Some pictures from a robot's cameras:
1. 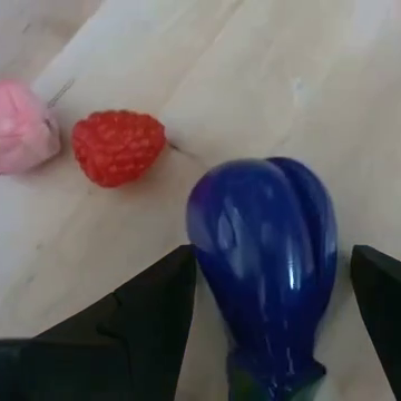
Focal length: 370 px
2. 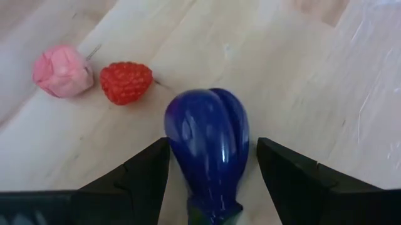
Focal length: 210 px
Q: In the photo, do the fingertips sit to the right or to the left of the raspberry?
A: right
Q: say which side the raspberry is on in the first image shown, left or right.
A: left
